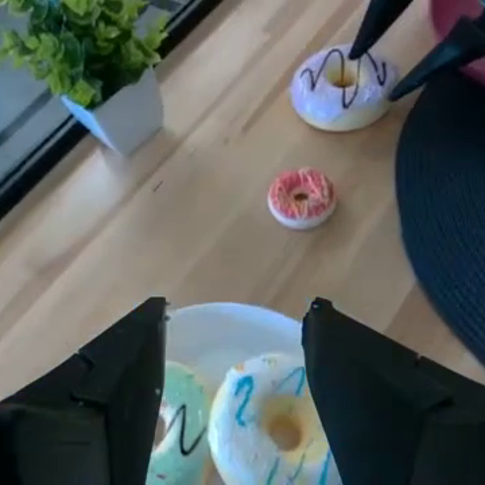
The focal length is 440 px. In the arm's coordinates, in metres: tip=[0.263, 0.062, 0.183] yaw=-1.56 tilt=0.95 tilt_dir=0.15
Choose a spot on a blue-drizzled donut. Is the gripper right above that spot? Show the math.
Blue-drizzled donut: pixel (272, 425)
Spot straight below the gripper: (275, 433)
Error right in the picture: about -0.001 m
Error up in the picture: about 0.004 m
Picture right, in the arm's axes = (cos(yaw), sin(yaw)) = (cos(-1.56), sin(-1.56)) = (0.011, -1.000)
Picture up, in the arm's axes = (-sin(yaw), cos(yaw)) = (1.000, 0.011)
Move = error right * picture right + error up * picture up = -0.001 * (0.011, -1.000) + 0.004 * (1.000, 0.011) = (0.004, 0.001) m
New position = tip + move = (0.263, 0.062) + (0.004, 0.001) = (0.267, 0.063) m
Length of the move = sqrt(0.004^2 + 0.001^2) = 0.004 m
Lined up (within 0.02 m)? 0.004 < 0.02, so yes
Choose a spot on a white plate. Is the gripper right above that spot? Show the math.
White plate: pixel (231, 324)
Spot straight below the gripper: (275, 433)
Error right in the picture: about -0.024 m
Error up in the picture: about 0.075 m
Picture right, in the arm's axes = (cos(yaw), sin(yaw)) = (cos(-1.56), sin(-1.56)) = (0.011, -1.000)
Picture up, in the arm's axes = (-sin(yaw), cos(yaw)) = (1.000, 0.011)
Move = error right * picture right + error up * picture up = -0.024 * (0.011, -1.000) + 0.075 * (1.000, 0.011) = (0.075, 0.025) m
New position = tip + move = (0.263, 0.062) + (0.075, 0.025) = (0.338, 0.087) m
Length of the move = sqrt(0.075^2 + 0.025^2) = 0.079 m
Lined up (within 0.02 m)? 0.079 >= 0.02, so no
